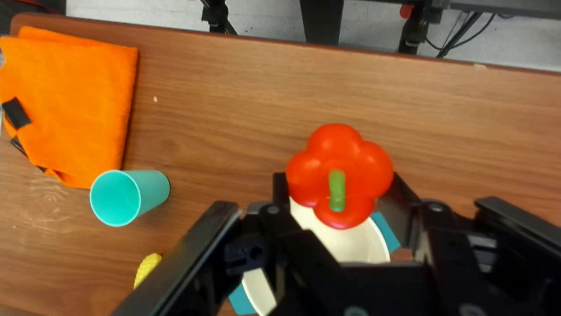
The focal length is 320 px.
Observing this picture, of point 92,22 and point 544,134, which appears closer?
point 544,134

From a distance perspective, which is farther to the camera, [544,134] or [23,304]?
[23,304]

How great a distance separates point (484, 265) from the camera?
0.377ft

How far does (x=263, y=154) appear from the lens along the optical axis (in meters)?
0.34

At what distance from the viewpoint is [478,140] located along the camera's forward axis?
31.3cm

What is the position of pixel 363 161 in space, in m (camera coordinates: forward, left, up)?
(0.148, -0.038, -0.001)

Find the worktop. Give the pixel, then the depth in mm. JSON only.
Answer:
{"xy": [218, 88], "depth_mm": 344}

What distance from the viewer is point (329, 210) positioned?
0.15m

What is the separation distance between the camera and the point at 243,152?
0.35m

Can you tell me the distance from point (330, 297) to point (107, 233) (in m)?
0.37

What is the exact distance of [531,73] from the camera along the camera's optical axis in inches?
11.94

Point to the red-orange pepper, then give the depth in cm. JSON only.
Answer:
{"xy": [339, 162], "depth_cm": 15.0}

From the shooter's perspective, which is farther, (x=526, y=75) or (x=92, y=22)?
(x=92, y=22)

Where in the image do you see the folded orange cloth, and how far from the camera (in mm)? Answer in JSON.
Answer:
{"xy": [74, 109], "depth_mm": 351}

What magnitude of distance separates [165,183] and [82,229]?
0.421ft

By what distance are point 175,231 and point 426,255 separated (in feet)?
1.02

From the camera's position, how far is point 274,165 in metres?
0.34

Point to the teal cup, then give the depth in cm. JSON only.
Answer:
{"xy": [130, 198], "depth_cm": 33.7}

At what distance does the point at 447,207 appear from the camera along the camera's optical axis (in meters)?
0.13

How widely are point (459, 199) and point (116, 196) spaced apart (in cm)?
34.0

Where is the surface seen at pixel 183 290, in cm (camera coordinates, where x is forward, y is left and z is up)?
(8.4, 2.5, -3.4)
